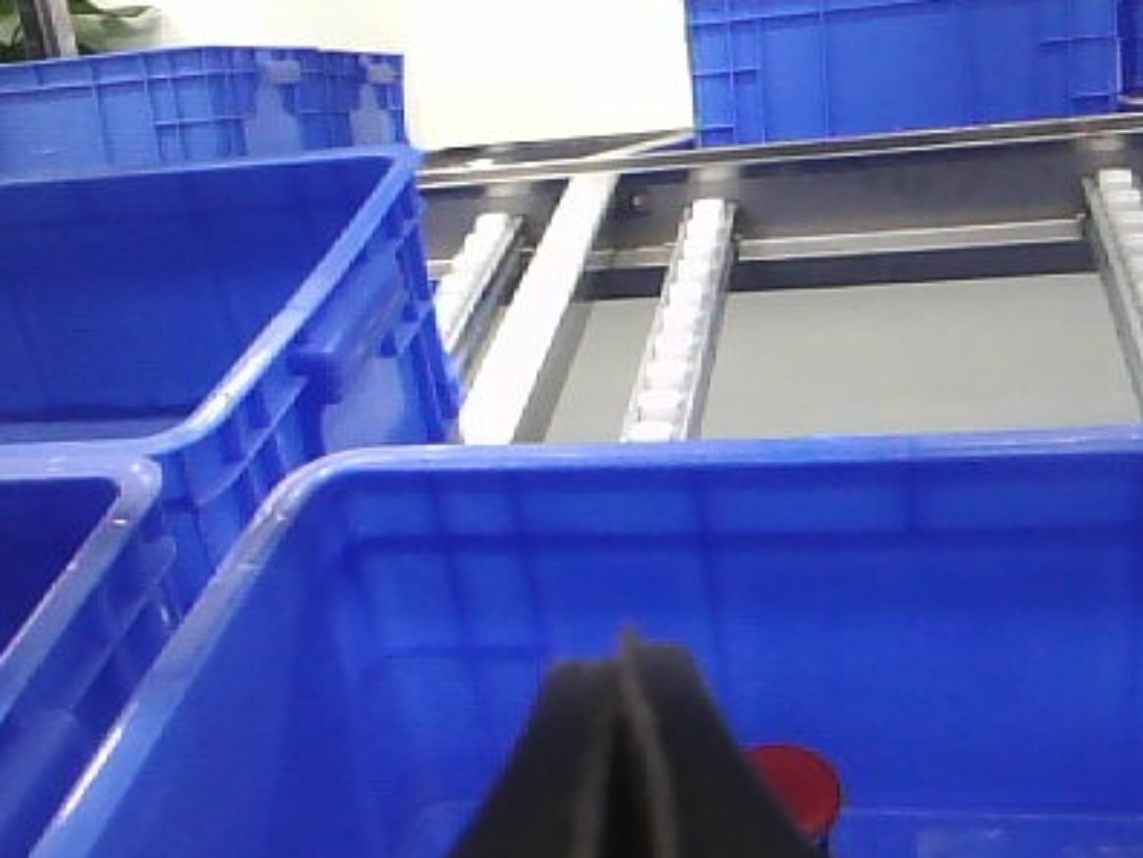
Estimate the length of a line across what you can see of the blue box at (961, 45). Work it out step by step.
True span ≈ 40.2 cm
Opposite edges: (691, 71), (1119, 30)
Span in pixels = √((1119 - 691)² + (71 - 30)²) = 430 px
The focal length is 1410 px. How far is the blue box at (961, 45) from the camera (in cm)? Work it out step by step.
Distance from the camera = focal length × true span / span in pixels = 1410 × 40.2 / 430 = 131.8 cm
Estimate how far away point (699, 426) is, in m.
0.825
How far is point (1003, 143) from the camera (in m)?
1.036
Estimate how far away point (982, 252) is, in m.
1.049
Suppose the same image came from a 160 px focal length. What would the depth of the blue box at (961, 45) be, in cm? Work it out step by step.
Distance from the camera = focal length × true span / span in pixels = 160 × 40.2 / 430 = 15.0 cm
